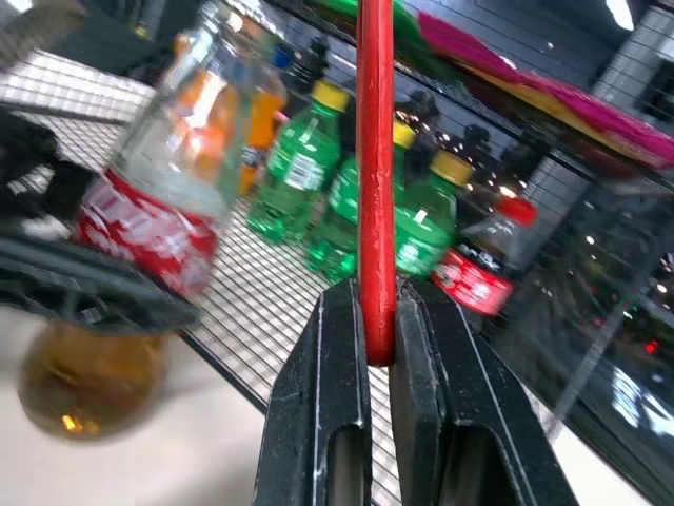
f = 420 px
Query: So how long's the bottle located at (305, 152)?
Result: 157 mm
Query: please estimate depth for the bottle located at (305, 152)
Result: 373 mm
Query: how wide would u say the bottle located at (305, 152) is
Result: 56 mm
